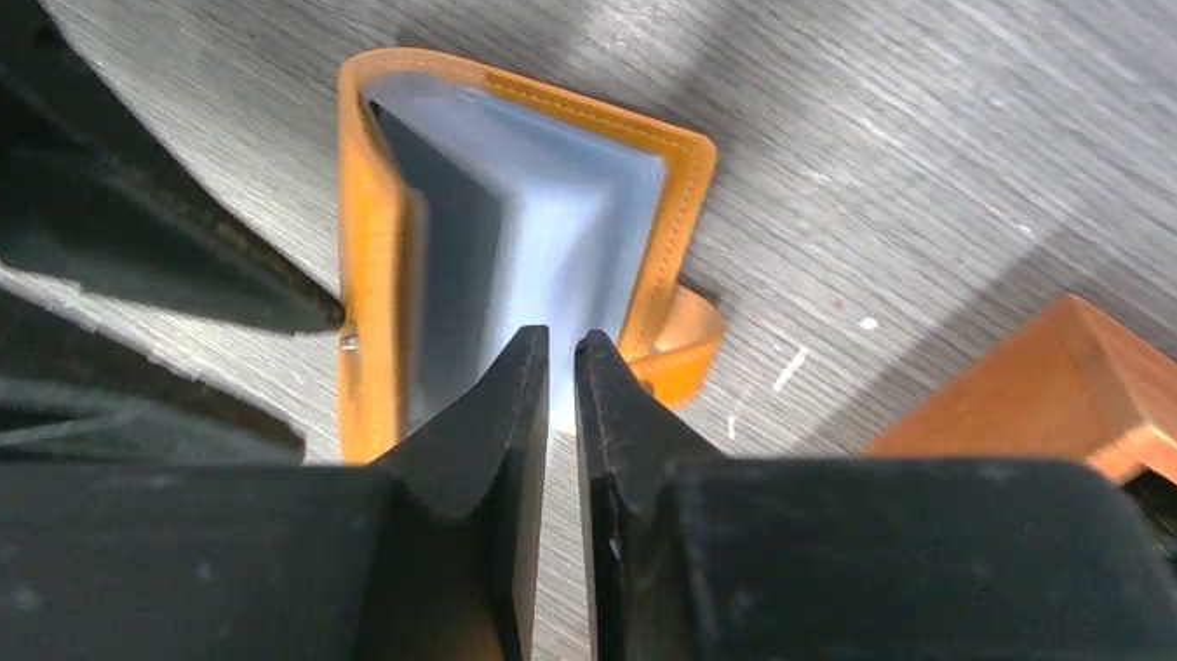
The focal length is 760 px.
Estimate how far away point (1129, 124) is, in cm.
15.4
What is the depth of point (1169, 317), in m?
0.171
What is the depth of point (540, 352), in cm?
13.5
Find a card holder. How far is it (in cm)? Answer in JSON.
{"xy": [523, 192], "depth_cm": 15.5}
